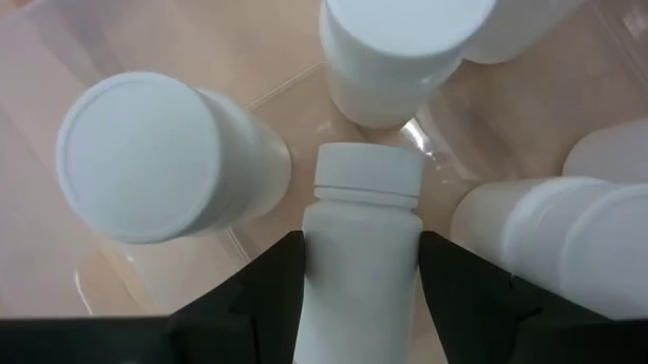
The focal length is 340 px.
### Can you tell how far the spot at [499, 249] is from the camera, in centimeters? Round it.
10cm

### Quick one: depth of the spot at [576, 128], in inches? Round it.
5in

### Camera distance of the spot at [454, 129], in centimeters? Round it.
14cm

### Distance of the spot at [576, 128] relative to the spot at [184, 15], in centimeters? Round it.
16cm

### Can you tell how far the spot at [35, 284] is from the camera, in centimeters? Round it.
14cm

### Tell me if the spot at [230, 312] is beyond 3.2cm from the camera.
yes

